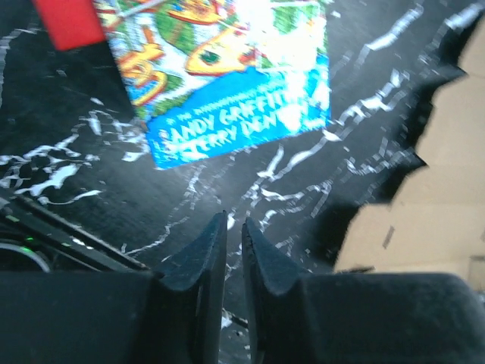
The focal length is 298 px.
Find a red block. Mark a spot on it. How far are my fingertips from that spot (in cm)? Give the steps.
Where the fingertips would meet: at (233, 222), depth ≈ 14.9 cm
Red block: at (69, 18), depth ≈ 16.1 cm
Ahead = object depth − fingertip depth = 16.1 − 14.9 = 1.2 cm
Right of the fingertips ≈ -9.0 cm
Down from the fingertips ≈ -11.0 cm
Straight-line distance = √(ahead² + right² + down²) = √(1.2² + (-9.0)² + (-11.0)²) = 14.3 cm
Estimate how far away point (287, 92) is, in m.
0.201
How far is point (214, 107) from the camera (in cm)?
19.5
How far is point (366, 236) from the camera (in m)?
0.335
